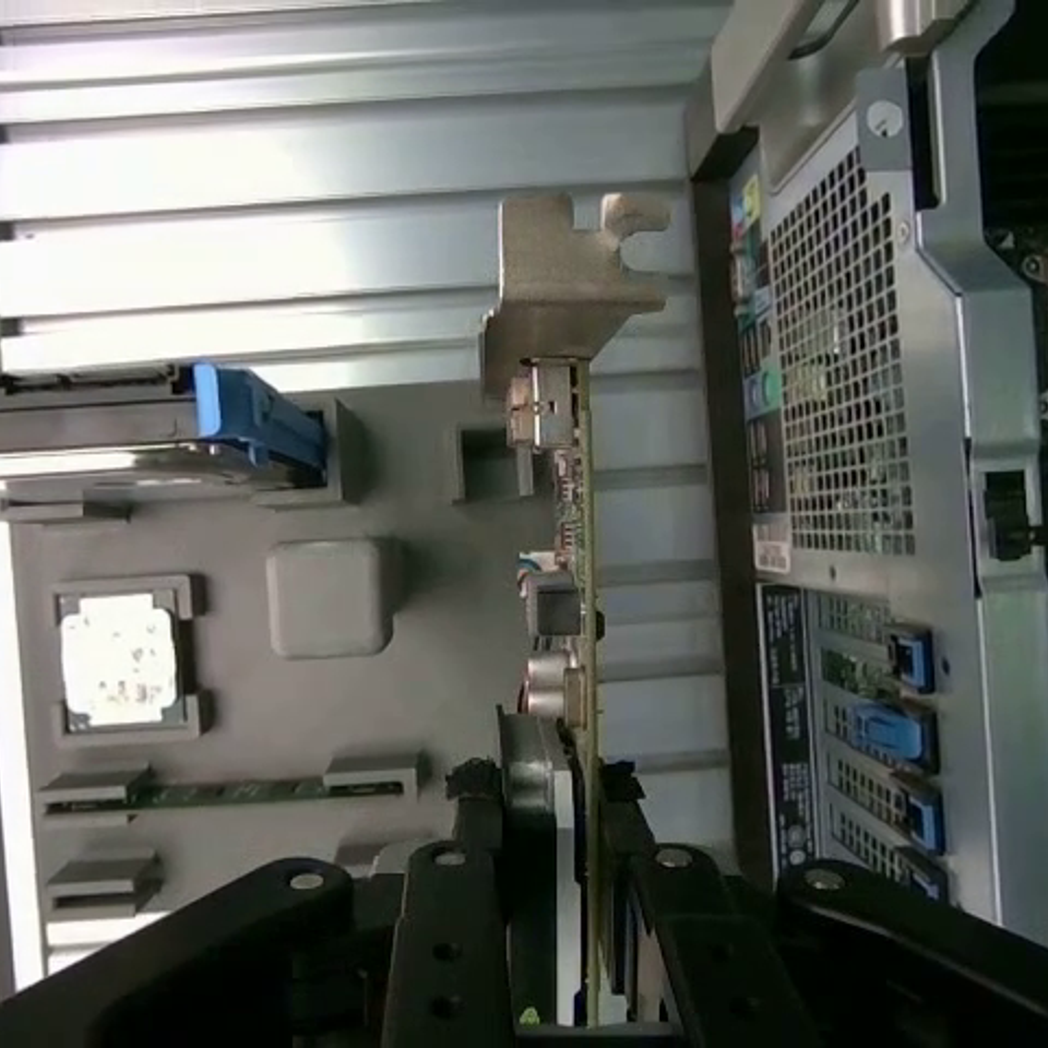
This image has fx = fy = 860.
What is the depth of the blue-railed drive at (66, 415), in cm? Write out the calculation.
Real span ≈ 2.6 cm
Opposite edges: (66, 374), (66, 483)
Apparent span = 483 - 374 = 109 px
Depth = focal length * real span / apparent span = 860 * 2.6 / 109 = 20.5 cm
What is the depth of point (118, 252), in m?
0.35
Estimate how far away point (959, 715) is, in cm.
19.9
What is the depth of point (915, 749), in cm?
21.6
